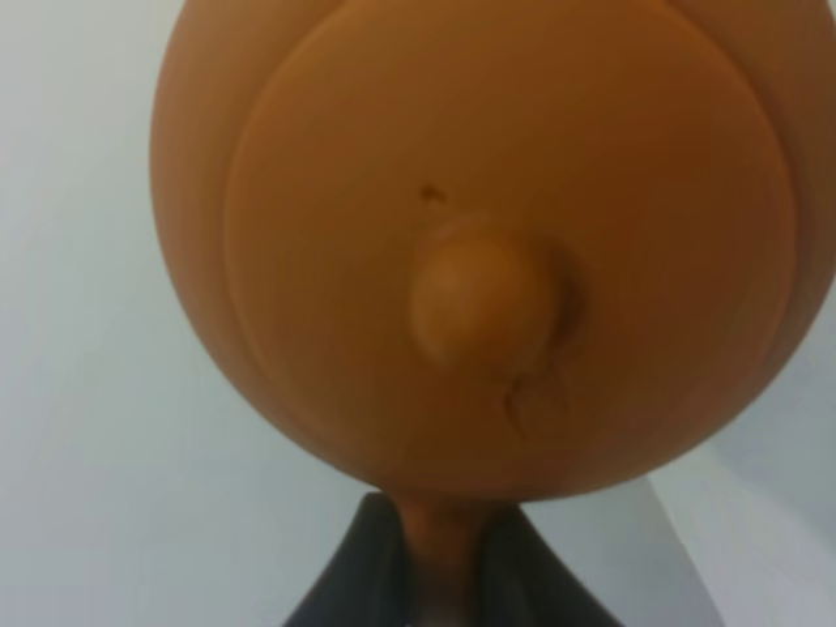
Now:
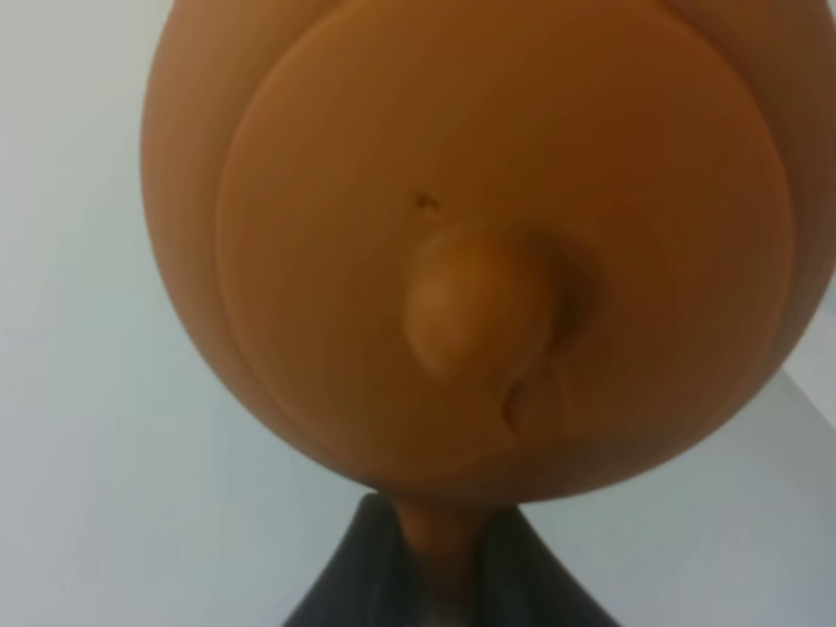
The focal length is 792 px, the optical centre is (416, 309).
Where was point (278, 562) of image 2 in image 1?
[35, 426]
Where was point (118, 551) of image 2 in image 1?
out of view
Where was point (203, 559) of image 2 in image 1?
out of view
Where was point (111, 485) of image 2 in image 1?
out of view
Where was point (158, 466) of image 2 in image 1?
out of view
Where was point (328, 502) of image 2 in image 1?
[107, 369]
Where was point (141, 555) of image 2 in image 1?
out of view
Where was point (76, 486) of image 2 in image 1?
out of view
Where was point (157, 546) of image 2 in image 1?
out of view
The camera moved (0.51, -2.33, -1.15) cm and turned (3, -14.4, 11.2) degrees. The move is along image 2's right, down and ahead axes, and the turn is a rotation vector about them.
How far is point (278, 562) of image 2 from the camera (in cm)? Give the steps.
Match in image 1: (35, 426)
Lens distortion: small
With the camera's turn undone = (35, 426) rotated by (-3, 14.4, -11.2) degrees = (285, 506)
Disparity in y = 506 - 562 = -56 px
Pixels from centre = 506 - 309 = 197 px
Depth = (focal length × move down - pixels from centre × move ahead) / disparity = (792 × (-2.33) - 197 × (-1.15)) / (-56) = (-1845.36 - (-226.55)) / (-56) = -1618.81 / (-56) = 28.9 cm
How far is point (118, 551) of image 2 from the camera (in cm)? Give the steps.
Match in image 1: out of view, so can't triangulate
Estimated depth ≈ 29.5 cm
